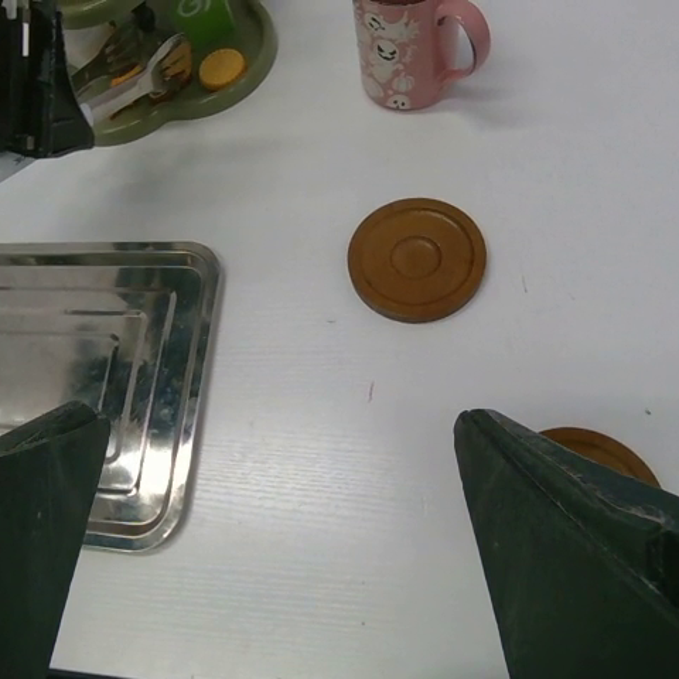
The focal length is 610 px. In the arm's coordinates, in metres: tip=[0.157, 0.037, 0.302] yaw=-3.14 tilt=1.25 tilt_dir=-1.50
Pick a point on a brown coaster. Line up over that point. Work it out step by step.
Brown coaster: at (415, 253)
Where the gripper would land: (366, 516)
Error right in the image ≈ 0.047 m
Error up in the image ≈ 0.202 m
Image right, in the arm's axes = (cos(yaw), sin(yaw)) = (cos(-3.14), sin(-3.14)) = (-1.000, -0.002)
Image up, in the arm's axes = (-sin(yaw), cos(yaw)) = (0.002, -1.000)
Move = error right × image right + error up × image up = 0.047 × (-1.000, -0.002) + 0.202 × (0.002, -1.000) = (-0.047, -0.202) m
Target = tip + move = (0.157, 0.037) + (-0.047, -0.202) = (0.110, -0.165) m
Length of the move = √((-0.047)² + (-0.202)²) = 0.207 m
Already lined up (within 0.02 m)? 0.207 ≥ 0.02, so no
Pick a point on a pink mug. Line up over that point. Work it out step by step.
Pink mug: at (406, 28)
Where the gripper would land: (366, 516)
Error right in the image ≈ 0.052 m
Error up in the image ≈ 0.354 m
Image right, in the arm's axes = (cos(yaw), sin(yaw)) = (cos(-3.14), sin(-3.14)) = (-1.000, -0.002)
Image up, in the arm's axes = (-sin(yaw), cos(yaw)) = (0.002, -1.000)
Move = error right × image right + error up × image up = 0.052 × (-1.000, -0.002) + 0.354 × (0.002, -1.000) = (-0.051, -0.354) m
Target = tip + move = (0.157, 0.037) + (-0.051, -0.354) = (0.106, -0.317) m
Length of the move = √((-0.051)² + (-0.354)²) = 0.358 m
Already lined up (within 0.02 m)? 0.358 ≥ 0.02, so no
